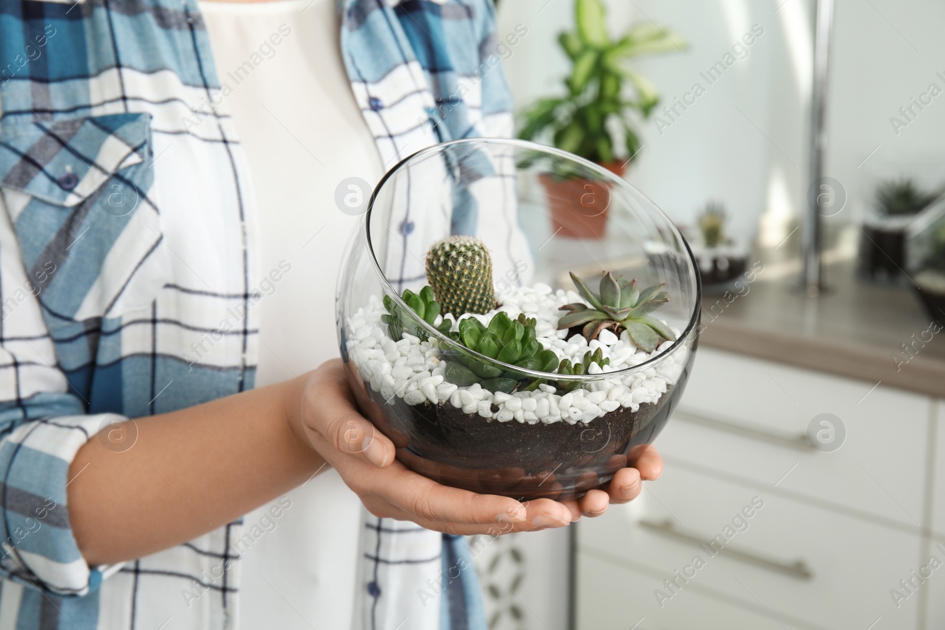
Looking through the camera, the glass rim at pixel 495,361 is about 52.7 centimetres away.
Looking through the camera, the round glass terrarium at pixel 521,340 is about 54.4 centimetres away.
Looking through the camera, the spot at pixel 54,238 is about 70.9 centimetres away.
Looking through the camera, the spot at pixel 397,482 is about 59.0 centimetres away.
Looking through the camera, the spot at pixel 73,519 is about 70.5 centimetres away.
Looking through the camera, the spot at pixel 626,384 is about 55.1 centimetres away.
